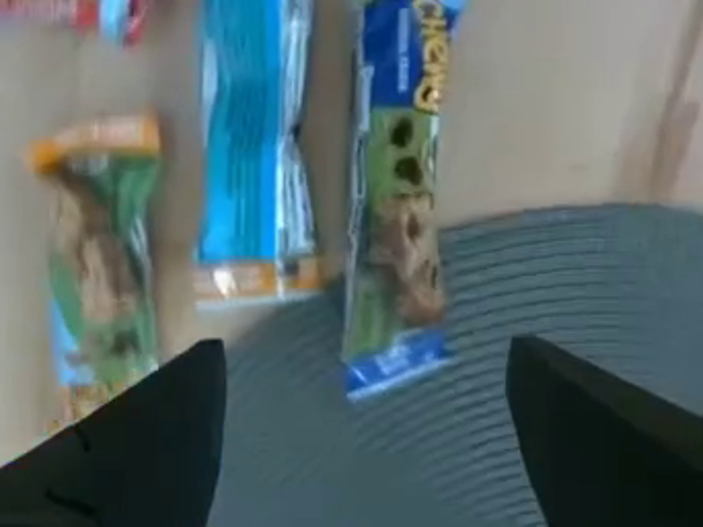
the blue-green bar at pixel (397, 161) depth from viewpoint ... 19 cm
end effector line-up move for the blue bar at pixel (247, 99) ... Left 3 cm; up 3 cm
depth to the green-yellow bar at pixel (97, 246) ... 20 cm
the green-yellow bar at pixel (97, 246) left-right offset from the gripper axis ... Left 8 cm
the blue-green bar at pixel (397, 161) side relative to gripper (left/right) ... Right
forward reach from the gripper tips to the blue bar at pixel (247, 99) ... 10 cm
